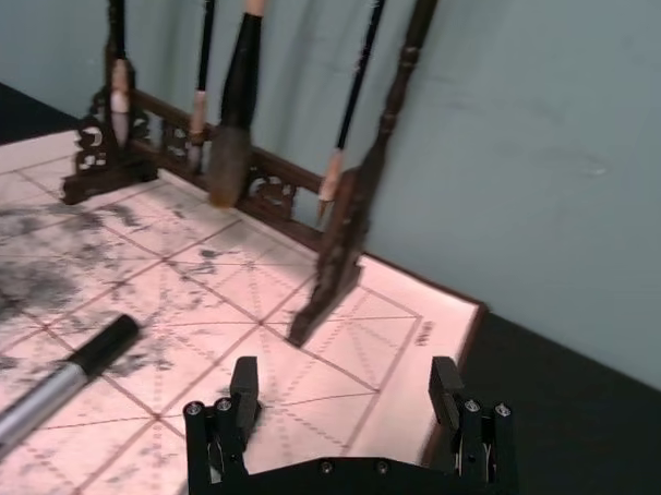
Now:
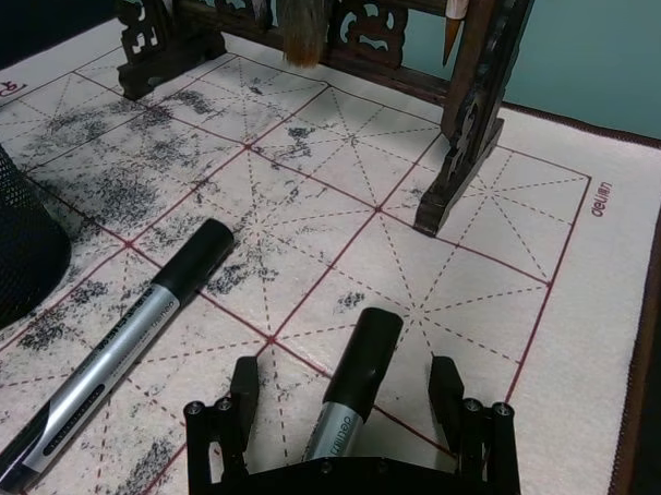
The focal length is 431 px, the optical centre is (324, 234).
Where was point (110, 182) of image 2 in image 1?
[37, 273]
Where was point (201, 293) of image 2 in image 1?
[102, 375]
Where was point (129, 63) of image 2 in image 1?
[74, 176]
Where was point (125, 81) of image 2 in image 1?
[68, 189]
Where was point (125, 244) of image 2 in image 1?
[43, 327]
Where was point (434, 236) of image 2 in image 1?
[300, 347]
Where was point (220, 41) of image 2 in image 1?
[155, 170]
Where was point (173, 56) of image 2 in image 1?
[114, 175]
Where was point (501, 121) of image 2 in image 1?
[360, 268]
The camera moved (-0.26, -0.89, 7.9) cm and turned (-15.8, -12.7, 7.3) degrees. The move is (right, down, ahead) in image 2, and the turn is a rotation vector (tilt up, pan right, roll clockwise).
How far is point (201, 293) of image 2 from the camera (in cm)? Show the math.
Same point in image 1: (102, 375)
Lens distortion: small
Corrected for the turn = (102, 375) rotated by (15.8, 12.7, -7.3) degrees = (230, 263)
Shift in y = 263 - 293 = -30 px
Pixels from centre = 263 - 234 = 29 px
Depth = (focal length * move down - pixels from centre * move ahead) / shift = (431 * (-0.89) - 29 * 7.9) / (-30) = (-383.59 - 229.1) / (-30) = -612.69 / (-30) = 20.4 cm
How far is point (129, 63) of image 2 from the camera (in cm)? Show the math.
Same point in image 1: (74, 176)
Lens distortion: small
Corrected for the turn = (74, 176) rotated by (15.8, 12.7, -7.3) degrees = (165, 86)
Shift in x = 165 - 129 = 36 px
Pixels from centre = 165 - 324 = -159 px
Depth = (focal length * move right - pixels from centre * move ahead) / shift = (431 * (-0.26) - (-159) * 7.9) / 36 = (-112.06 - (-1256.1)) / 36 = 1144.04 / 36 = 31.8 cm
